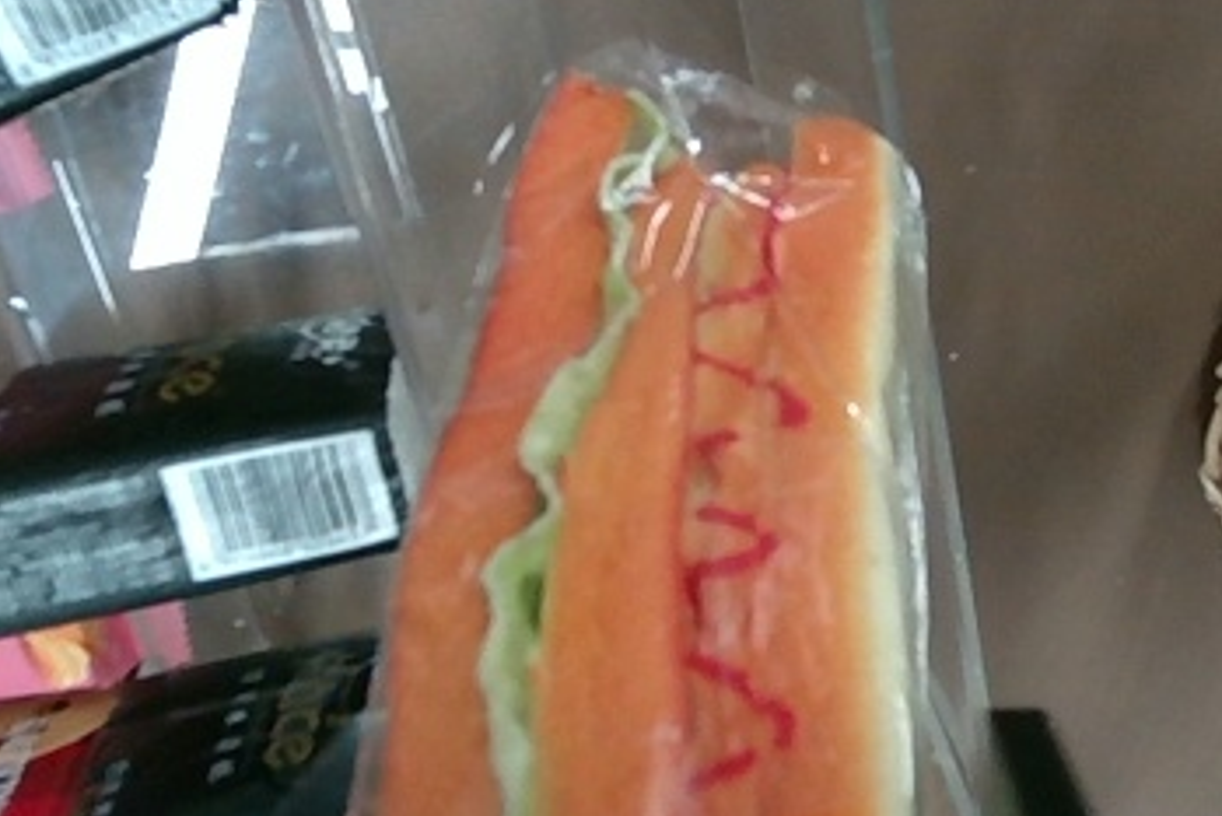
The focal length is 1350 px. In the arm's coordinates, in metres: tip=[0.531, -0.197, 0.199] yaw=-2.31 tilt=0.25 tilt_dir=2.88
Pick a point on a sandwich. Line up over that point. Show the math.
Sandwich: pixel (635, 779)
Spot straight below the gripper: (711, 752)
Error right in the picture ≈ -0.007 m
Error up in the picture ≈ 0.027 m
Picture right, in the arm's axes = (cos(yaw), sin(yaw)) = (cos(-2.31), sin(-2.31)) = (-0.674, -0.739)
Picture up, in the arm's axes = (-sin(yaw), cos(yaw)) = (0.739, -0.674)
Move = error right × picture right + error up × picture up = -0.007 × (-0.674, -0.739) + 0.027 × (0.739, -0.674) = (0.025, -0.013) m
Goal = tip + move = (0.531, -0.197) + (0.025, -0.013) = (0.556, -0.210) m
Length of the move = √(0.025² + (-0.013)²) = 0.028 m
Lined up to begin with (within 0.02 m)? 0.028 ≥ 0.02, so no
